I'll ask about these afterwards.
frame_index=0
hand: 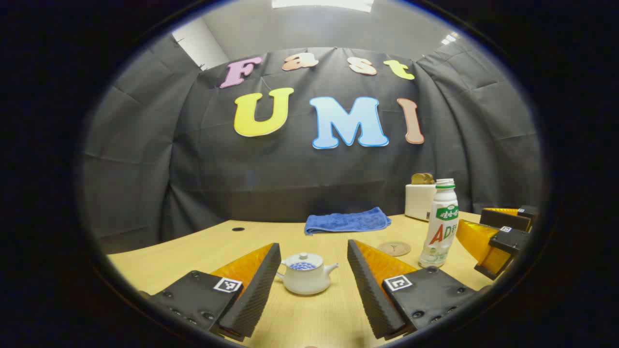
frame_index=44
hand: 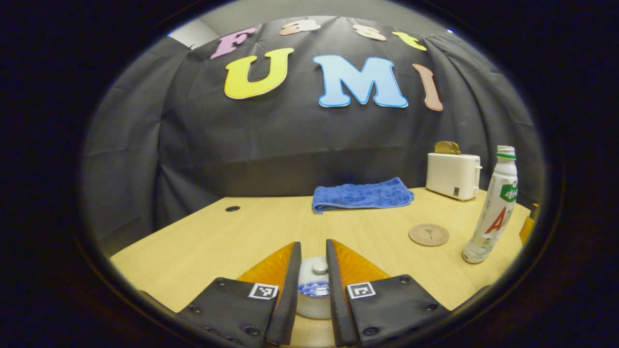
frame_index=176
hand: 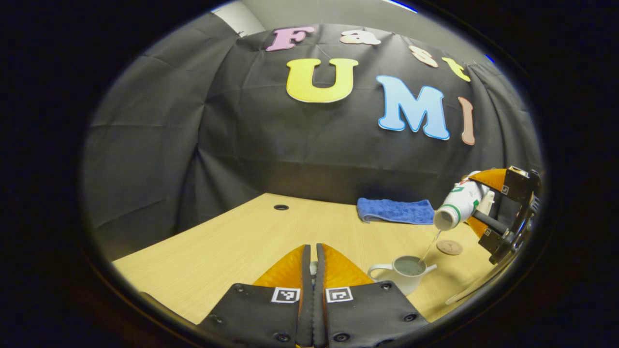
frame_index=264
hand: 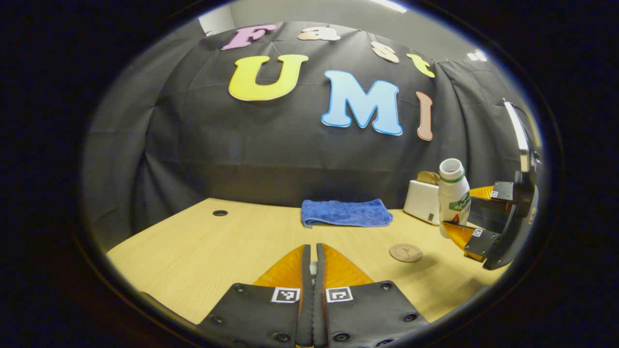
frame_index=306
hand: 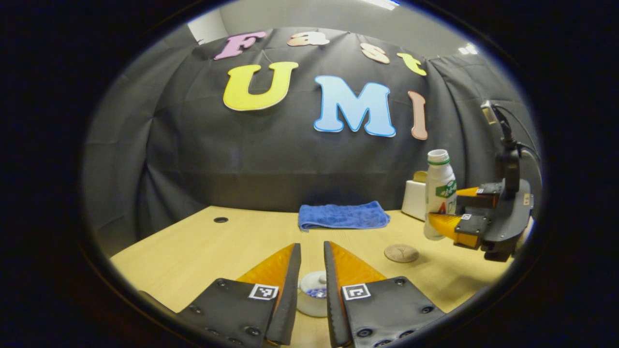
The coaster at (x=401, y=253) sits 11.2 inches from the camera.
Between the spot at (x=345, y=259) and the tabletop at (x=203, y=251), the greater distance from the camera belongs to the tabletop at (x=203, y=251).
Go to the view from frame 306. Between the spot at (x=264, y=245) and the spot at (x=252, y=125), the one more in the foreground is the spot at (x=264, y=245).
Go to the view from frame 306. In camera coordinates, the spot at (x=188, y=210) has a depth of 23.6 inches.
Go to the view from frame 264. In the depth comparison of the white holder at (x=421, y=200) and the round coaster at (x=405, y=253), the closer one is the round coaster.
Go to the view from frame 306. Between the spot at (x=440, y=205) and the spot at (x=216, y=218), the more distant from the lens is the spot at (x=216, y=218).
